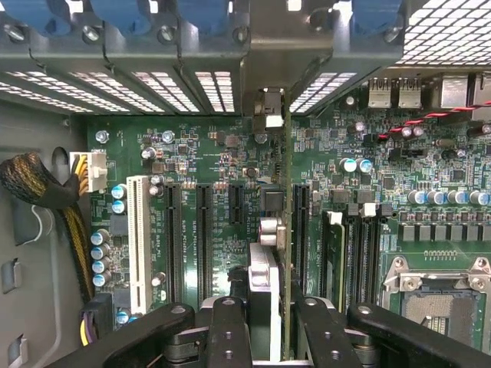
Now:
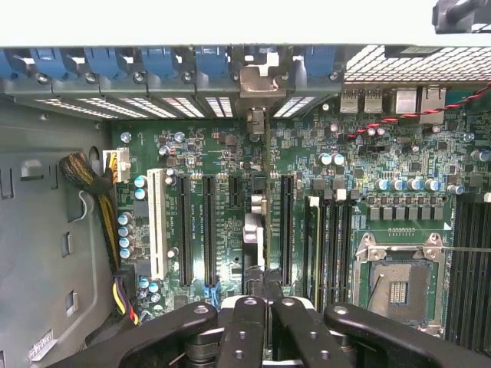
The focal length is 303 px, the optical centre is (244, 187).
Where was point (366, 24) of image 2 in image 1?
out of view
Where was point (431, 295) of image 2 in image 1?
[477, 333]
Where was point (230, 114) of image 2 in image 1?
[231, 108]
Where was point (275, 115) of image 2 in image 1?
[290, 107]
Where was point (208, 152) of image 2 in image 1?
[203, 156]
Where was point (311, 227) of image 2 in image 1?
[332, 250]
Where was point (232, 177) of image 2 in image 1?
[233, 187]
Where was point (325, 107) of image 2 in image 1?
[350, 101]
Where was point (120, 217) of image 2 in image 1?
[93, 235]
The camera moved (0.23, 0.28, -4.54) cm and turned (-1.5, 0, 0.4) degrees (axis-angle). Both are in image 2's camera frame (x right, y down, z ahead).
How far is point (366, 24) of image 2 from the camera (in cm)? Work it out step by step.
Match in image 1: out of view, so can't triangulate
Depth by eye ≈ 8.5 cm
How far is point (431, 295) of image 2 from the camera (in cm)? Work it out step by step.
Match in image 1: (477, 333)
Lens distortion: small
Corrected for the turn = (477, 333) rotated by (1.5, 0, -0.4) degrees = (475, 322)
Shift in x = 475 − 431 = 44 px
Pixels from centre = 475 − 244 = 231 px
Depth = (focal length × move right − pixels from centre × move ahead) ÷ shift = (303 × 0.23 − 231 × (-4.54)) ÷ 44 = (69.69 − (-1048.74)) ÷ 44 = 1118.43 ÷ 44 = 25.4 cm
